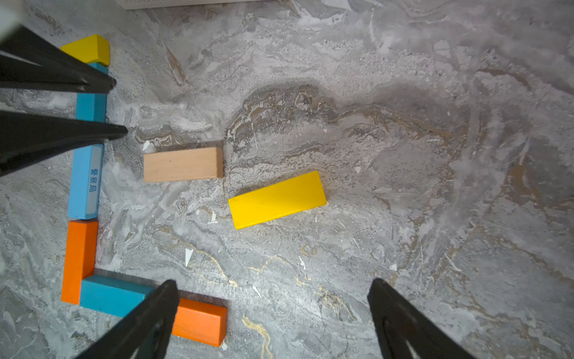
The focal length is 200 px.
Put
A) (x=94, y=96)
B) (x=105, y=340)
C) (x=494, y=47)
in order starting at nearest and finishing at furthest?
(x=105, y=340)
(x=494, y=47)
(x=94, y=96)

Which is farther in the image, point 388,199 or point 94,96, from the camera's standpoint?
point 94,96

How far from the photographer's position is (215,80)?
0.227 m

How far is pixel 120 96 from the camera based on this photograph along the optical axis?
25.6 cm

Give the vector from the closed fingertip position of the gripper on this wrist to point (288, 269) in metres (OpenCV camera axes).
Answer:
(0.012, 0.034, 0.104)

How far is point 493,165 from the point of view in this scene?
0.166 m

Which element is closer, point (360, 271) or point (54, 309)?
point (360, 271)

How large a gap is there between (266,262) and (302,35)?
22.1cm

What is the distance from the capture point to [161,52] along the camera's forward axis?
246mm

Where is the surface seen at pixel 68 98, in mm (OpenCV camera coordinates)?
(-286, -102, 276)

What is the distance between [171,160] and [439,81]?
0.882 ft

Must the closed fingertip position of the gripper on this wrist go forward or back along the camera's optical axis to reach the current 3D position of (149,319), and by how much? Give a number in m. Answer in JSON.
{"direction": "back", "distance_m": 0.022}

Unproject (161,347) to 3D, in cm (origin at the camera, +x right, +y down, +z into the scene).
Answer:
(-4.6, 6.5, 8.2)

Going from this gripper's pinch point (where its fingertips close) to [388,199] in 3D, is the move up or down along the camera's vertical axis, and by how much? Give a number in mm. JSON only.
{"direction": "up", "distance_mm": 32}

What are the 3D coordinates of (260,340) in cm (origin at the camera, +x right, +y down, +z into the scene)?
(-1.5, 15.2, 20.1)

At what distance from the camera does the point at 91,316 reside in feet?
0.814

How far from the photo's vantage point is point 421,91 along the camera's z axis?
0.181 meters

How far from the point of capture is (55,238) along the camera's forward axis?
0.268 metres

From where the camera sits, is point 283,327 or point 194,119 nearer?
point 283,327

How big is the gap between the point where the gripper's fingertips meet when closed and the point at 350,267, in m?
0.118

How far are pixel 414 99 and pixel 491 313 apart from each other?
0.176 m

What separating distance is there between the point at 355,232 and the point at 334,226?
20mm

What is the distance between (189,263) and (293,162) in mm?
155

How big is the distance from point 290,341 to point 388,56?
27.0 centimetres

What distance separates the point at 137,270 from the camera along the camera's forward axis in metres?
0.237

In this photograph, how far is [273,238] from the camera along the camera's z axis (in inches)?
8.03

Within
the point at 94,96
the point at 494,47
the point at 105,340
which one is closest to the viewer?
the point at 105,340
